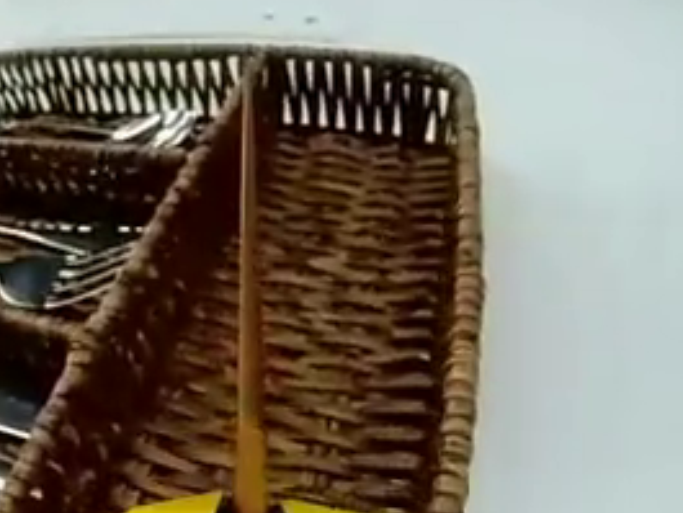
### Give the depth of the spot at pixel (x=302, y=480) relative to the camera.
15.2 centimeters.

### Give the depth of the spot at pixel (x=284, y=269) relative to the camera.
21.0 centimeters.

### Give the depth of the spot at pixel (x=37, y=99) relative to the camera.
28.1 centimeters.

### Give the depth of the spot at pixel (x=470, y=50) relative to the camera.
36.4 centimeters.

